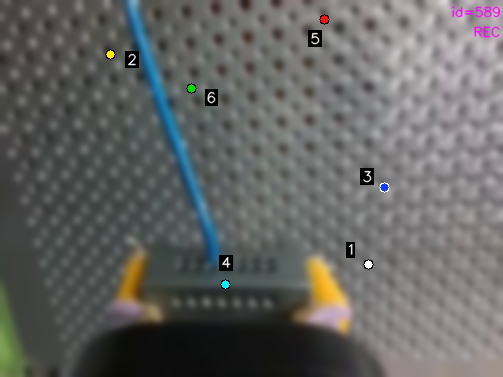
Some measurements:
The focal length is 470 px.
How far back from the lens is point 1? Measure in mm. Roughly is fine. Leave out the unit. 386
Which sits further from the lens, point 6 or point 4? point 6
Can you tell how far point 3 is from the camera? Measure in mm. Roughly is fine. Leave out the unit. 361
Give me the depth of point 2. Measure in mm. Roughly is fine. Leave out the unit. 333
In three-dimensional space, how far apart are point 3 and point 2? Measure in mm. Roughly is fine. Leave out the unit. 222
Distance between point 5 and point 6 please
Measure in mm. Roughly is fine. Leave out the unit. 101
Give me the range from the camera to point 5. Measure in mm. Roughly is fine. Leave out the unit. 319
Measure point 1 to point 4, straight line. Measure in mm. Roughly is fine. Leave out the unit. 295
